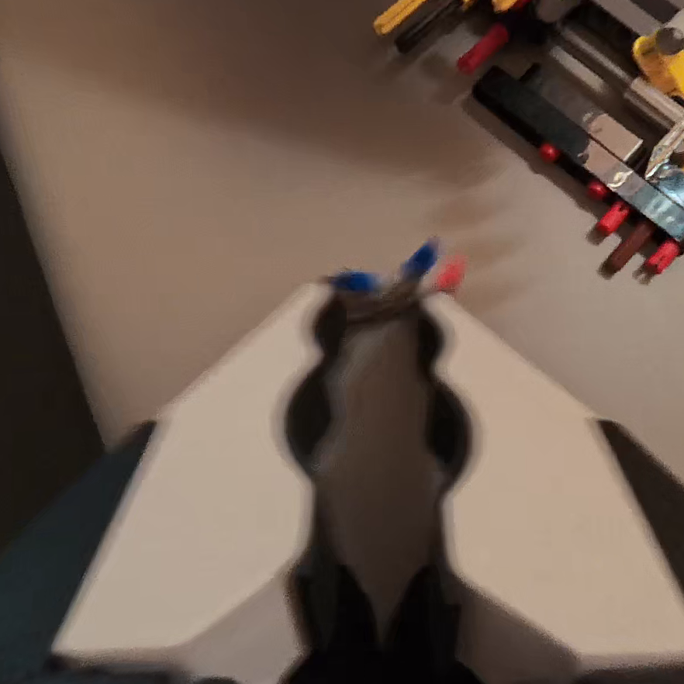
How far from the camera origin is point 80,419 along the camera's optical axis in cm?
14.3

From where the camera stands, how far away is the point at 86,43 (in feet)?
0.593

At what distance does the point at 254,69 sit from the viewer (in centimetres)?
17.7

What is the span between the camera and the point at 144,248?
0.540 ft

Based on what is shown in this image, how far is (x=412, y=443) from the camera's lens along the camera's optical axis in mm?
150

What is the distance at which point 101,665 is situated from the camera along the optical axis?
2.52 inches

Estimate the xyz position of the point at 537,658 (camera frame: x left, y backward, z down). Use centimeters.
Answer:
(-2.1, -6.2, 3.3)

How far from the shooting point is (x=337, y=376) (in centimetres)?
15.5

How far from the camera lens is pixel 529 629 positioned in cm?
6.3

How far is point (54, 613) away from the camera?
0.069 meters
